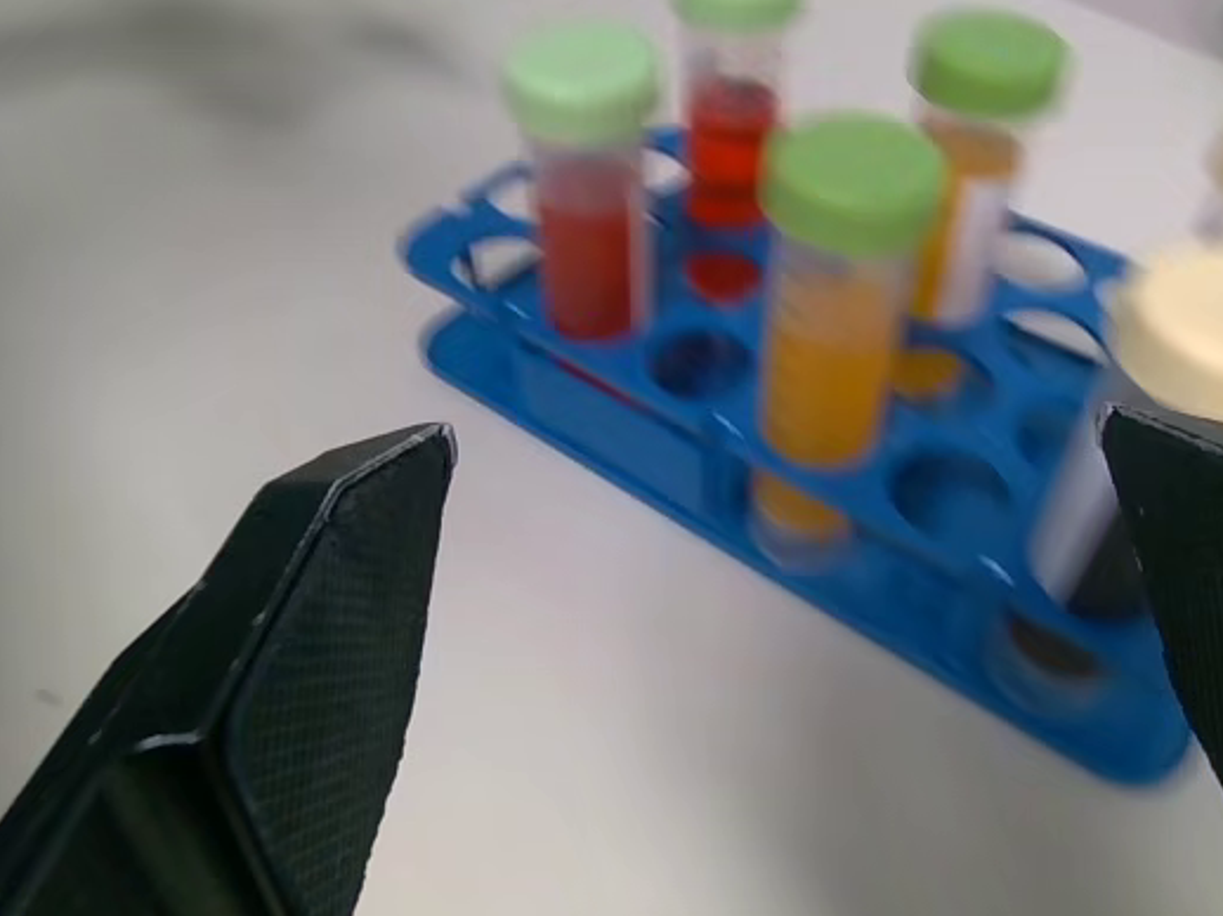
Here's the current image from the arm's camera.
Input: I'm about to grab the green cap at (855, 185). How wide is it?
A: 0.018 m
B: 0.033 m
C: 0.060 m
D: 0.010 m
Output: B
